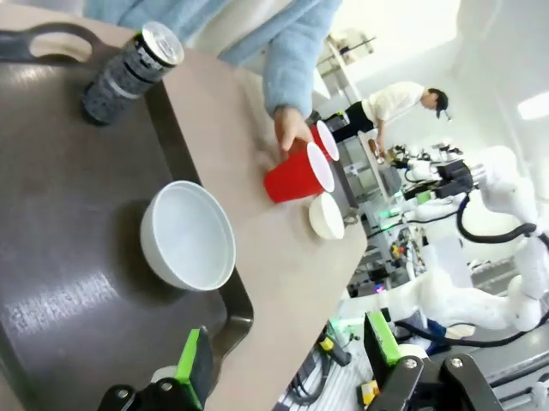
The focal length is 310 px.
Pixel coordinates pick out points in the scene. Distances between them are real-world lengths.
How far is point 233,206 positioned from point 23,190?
0.307 m

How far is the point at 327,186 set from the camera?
56.4 cm

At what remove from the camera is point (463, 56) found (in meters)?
2.920

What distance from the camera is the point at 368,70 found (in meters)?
3.479

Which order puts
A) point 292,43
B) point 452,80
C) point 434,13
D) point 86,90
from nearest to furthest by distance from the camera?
point 86,90 → point 292,43 → point 434,13 → point 452,80

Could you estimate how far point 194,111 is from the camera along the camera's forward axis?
45.8cm

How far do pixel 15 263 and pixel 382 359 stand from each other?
0.806 ft

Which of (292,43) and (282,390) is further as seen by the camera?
(292,43)

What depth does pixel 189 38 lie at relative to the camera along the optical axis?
532mm

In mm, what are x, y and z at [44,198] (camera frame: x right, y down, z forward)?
(-194, -10, 212)

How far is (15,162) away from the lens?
19.2 centimetres

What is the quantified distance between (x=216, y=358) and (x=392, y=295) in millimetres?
820

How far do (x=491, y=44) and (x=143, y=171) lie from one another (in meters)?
3.554

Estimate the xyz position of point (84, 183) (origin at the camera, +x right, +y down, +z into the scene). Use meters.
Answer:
(-0.178, -0.025, 0.254)

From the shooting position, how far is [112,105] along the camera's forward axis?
265 millimetres

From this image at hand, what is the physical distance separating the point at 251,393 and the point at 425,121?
164.90 inches

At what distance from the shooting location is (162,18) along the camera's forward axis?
1.529 ft

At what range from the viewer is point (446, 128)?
3627mm

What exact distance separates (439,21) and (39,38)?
12.595ft

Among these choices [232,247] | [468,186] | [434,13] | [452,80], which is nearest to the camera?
[232,247]

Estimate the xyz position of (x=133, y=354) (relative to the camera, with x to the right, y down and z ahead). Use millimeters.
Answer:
(-126, 129, 239)

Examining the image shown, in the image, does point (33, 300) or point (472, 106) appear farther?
point (472, 106)

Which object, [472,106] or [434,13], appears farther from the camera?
[472,106]
